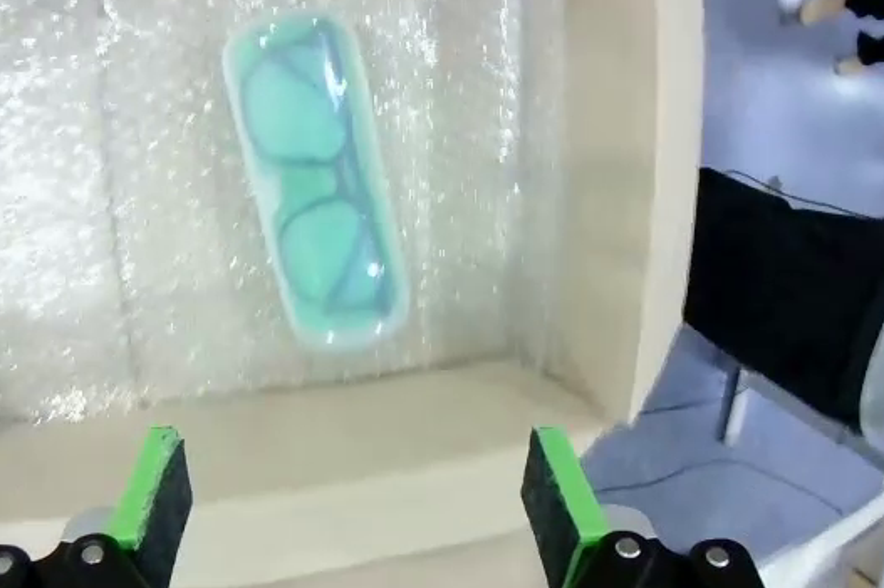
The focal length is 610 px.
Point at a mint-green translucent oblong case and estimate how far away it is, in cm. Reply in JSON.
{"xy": [301, 99], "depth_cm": 26.0}
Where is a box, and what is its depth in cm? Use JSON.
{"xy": [356, 520], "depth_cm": 27.7}
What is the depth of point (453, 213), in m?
0.319
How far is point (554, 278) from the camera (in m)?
0.312
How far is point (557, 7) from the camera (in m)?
0.269
